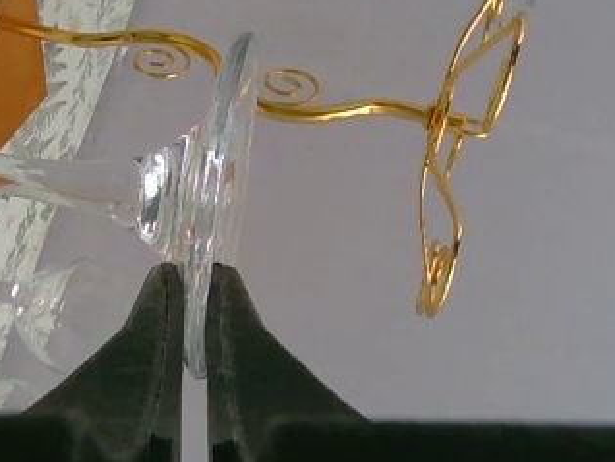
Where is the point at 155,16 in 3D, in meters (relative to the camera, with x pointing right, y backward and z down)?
(-0.160, -0.777, -0.226)

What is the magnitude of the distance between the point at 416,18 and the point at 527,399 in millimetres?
376

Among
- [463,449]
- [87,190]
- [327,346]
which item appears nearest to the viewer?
[463,449]

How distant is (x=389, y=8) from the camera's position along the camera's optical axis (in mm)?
775

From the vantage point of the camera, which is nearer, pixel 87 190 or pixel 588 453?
pixel 588 453

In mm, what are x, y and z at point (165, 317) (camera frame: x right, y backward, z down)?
(-21, -109, 13)

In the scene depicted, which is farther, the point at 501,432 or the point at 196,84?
the point at 196,84

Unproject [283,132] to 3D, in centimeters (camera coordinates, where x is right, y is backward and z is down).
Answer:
(-2.5, -75.6, -9.8)

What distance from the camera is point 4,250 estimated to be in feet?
2.107

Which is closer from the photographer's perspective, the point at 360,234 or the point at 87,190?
the point at 87,190

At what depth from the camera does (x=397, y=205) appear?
29.19 inches

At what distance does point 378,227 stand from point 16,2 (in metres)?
0.390

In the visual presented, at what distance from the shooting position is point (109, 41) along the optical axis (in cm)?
47.4

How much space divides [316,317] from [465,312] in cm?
13.5

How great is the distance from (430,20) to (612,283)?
0.987ft

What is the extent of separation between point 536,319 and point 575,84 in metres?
0.229

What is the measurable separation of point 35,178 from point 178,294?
45mm

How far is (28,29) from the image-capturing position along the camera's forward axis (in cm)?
46.9

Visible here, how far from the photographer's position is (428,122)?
443 mm

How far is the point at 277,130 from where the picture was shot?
0.756 meters

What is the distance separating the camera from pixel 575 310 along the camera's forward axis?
2.365 ft

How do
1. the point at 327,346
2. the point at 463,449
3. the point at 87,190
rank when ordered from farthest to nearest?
1. the point at 327,346
2. the point at 87,190
3. the point at 463,449

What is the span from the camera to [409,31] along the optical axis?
0.771 m
